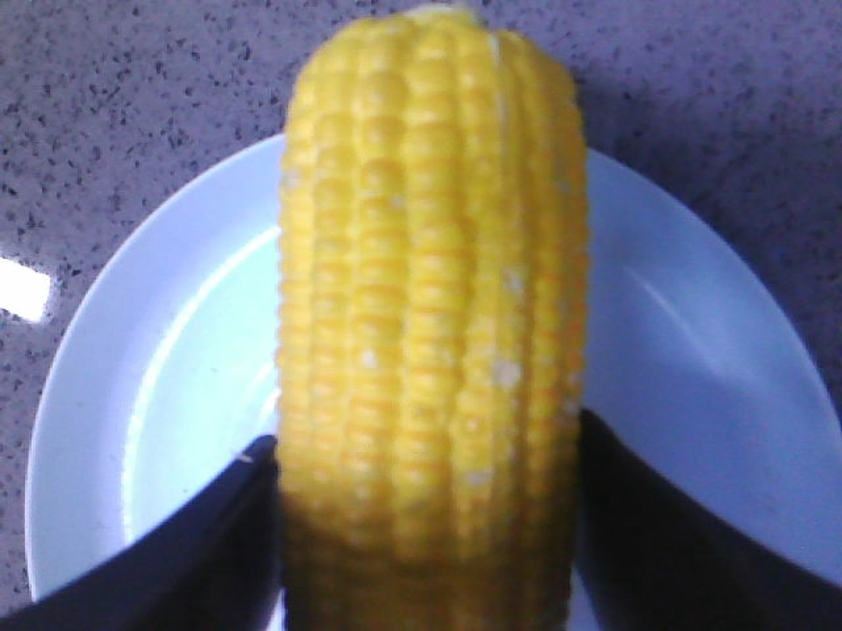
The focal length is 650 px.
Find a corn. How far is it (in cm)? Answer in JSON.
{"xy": [434, 217], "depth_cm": 9.0}
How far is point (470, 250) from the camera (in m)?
0.090
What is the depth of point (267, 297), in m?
0.170
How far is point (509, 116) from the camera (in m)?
0.092
